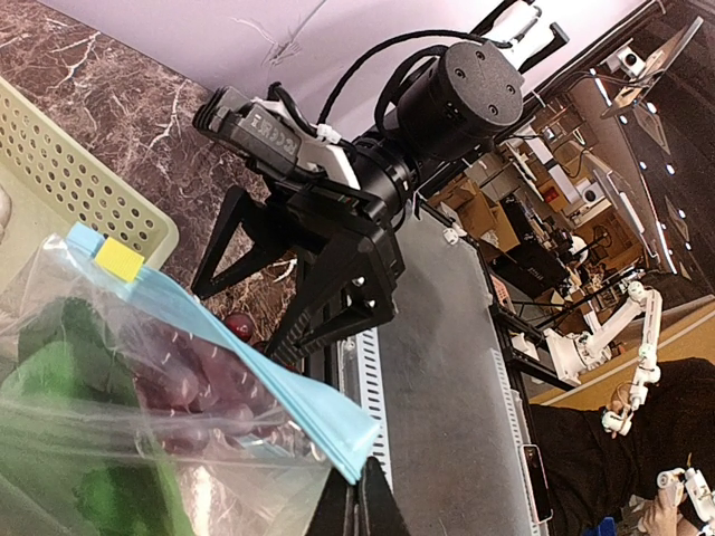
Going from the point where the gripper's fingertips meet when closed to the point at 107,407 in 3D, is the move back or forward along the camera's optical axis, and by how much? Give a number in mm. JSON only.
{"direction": "forward", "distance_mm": 93}

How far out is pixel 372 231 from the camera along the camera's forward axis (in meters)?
0.188

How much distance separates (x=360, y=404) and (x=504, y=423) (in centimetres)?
34.6

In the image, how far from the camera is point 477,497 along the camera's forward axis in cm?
45.2

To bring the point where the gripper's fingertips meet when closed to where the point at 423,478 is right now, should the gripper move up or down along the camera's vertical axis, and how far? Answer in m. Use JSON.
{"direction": "down", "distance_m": 0.198}

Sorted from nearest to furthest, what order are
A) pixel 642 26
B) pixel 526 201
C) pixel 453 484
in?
1. pixel 453 484
2. pixel 642 26
3. pixel 526 201

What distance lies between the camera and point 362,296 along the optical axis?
20.7cm

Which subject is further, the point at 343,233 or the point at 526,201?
the point at 526,201

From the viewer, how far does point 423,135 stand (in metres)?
0.214

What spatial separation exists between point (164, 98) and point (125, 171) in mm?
169

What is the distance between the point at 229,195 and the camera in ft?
0.815

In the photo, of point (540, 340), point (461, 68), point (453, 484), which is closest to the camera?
point (461, 68)

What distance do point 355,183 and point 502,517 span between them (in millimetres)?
540

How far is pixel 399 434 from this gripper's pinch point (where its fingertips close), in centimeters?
36.7

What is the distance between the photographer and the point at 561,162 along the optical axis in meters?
0.700

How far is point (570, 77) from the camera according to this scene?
23.06 inches

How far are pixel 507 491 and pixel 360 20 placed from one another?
2.614 ft

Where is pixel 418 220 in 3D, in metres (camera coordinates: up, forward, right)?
(0.103, 0.796, 0.149)

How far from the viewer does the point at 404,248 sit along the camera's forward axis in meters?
0.690

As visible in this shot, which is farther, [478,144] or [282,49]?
[282,49]

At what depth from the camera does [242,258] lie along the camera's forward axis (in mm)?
272

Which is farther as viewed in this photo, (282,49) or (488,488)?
(282,49)

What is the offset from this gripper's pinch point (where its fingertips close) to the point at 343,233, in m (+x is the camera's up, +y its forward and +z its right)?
(0.072, 0.099, -0.005)

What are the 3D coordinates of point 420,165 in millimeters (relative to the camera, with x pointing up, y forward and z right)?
(69, 244, 48)

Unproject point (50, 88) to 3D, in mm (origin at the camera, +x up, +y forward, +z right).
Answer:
(216, 326, -355)

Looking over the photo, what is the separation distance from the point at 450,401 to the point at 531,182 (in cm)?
419.0

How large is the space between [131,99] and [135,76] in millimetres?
63
